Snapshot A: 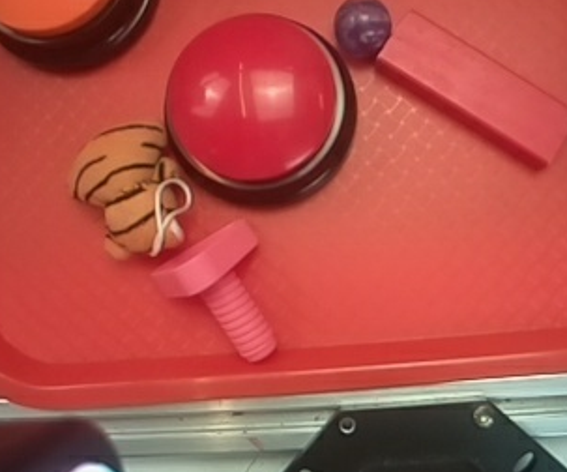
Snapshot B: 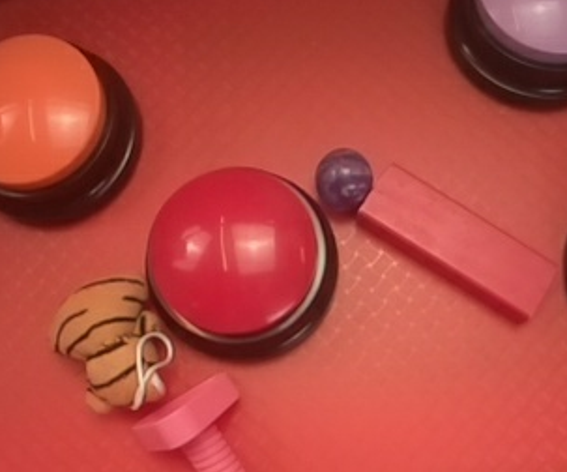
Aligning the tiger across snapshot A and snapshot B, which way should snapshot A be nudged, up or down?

down

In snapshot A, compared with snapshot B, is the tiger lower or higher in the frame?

higher

